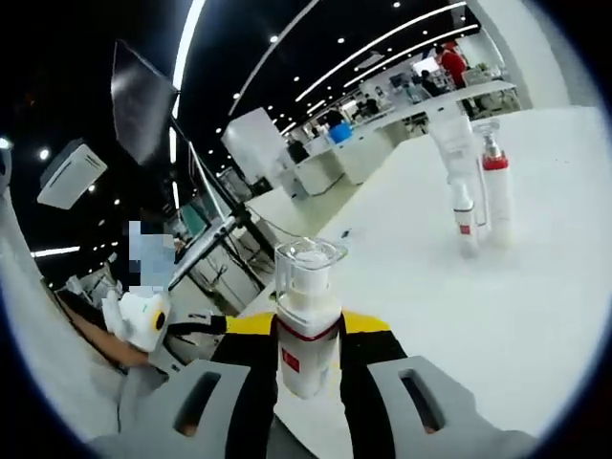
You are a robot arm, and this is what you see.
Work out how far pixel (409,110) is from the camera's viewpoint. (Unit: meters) Somewhere near 2.204 m.
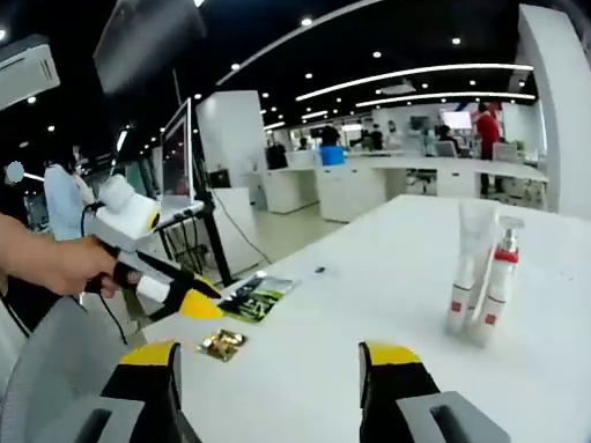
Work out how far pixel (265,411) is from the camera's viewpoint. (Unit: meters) Somewhere near 0.210 m.
